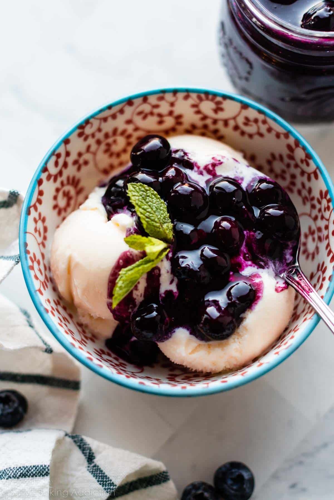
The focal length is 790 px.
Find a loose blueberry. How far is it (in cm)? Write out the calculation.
Pixel: (149, 322)
Endpoints: (147, 340), (150, 302)
Apparent size = sqrt((150 - 147)^2 + (340 - 302)^2) = 38 px
Real size ≈ 1.4 cm
Depth = focal length * real size / apparent size = 790 * 1.4 / 38 = 29.1 cm
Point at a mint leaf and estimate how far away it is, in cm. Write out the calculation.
Pixel: (134, 276)
Endpoints: (112, 296), (168, 247)
Apparent size = sqrt((168 - 112)^2 + (296 - 247)^2) = 74 px
Real size ≈ 2.7 cm
Depth = focal length * real size / apparent size = 790 * 2.7 / 74 = 28.8 cm
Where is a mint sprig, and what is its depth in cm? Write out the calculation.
Pixel: (145, 243)
Endpoints: (114, 307), (156, 192)
Apparent size = sqrt((156 - 114)^2 + (307 - 192)^2) = 122 px
Real size ≈ 4.6 cm
Depth = focal length * real size / apparent size = 790 * 4.6 / 122 = 29.8 cm
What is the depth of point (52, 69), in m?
0.384
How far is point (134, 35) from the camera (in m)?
0.387
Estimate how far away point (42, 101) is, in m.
0.381
